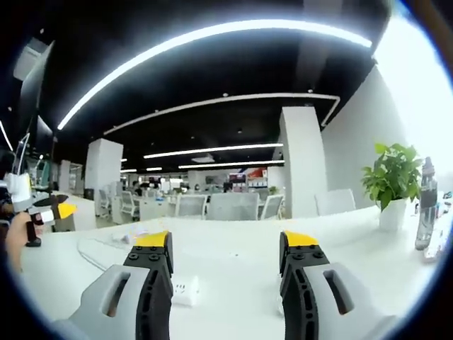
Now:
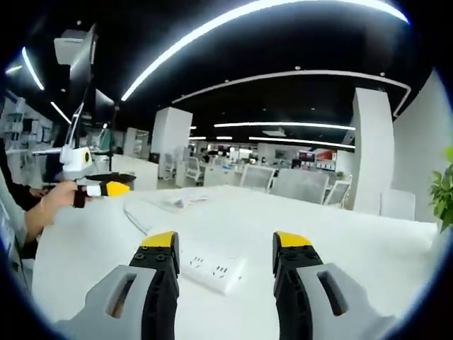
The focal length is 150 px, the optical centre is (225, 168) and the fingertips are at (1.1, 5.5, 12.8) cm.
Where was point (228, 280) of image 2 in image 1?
[189, 295]
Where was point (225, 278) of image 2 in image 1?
[186, 294]
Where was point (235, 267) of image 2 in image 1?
[190, 283]
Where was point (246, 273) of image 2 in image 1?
[204, 288]
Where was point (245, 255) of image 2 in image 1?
[196, 274]
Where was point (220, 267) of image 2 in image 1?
[179, 285]
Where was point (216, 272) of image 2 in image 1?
[177, 289]
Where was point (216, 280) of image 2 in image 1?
[179, 296]
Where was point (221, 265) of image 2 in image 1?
[179, 283]
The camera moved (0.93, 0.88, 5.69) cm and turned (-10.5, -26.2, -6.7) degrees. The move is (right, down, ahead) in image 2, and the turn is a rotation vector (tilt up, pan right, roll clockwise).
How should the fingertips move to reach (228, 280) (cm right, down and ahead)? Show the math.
In image 1: (189, 295)
Lens distortion: too large to triangulate
Depth by eye ≈ 19.3 cm
Right of the camera ≈ 0.4 cm
Down from the camera ≈ 18.1 cm
Offset = (right, down, depth) - fingertips = (0.4, 18.1, 19.3) - (1.1, 5.5, 12.8) = (-0.7, 12.6, 6.5) cm
Between the fingers? no
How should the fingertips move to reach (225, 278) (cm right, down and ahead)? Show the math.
In image 1: (186, 294)
Lens distortion: too large to triangulate
Depth by eye ≈ 19.0 cm
Right of the camera ≈ 0.0 cm
Down from the camera ≈ 17.4 cm
Offset = (right, down, depth) - fingertips = (0.0, 17.4, 19.0) - (1.1, 5.5, 12.8) = (-1.1, 11.9, 6.2) cm
Between the fingers? no
